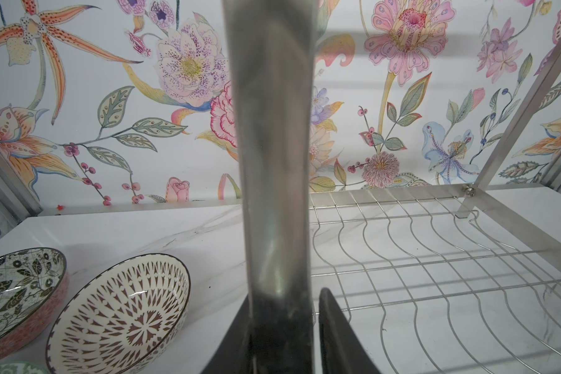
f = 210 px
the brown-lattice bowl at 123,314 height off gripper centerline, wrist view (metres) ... 0.14 down
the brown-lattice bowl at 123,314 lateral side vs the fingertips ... left
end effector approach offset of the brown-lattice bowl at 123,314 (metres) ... 0.09
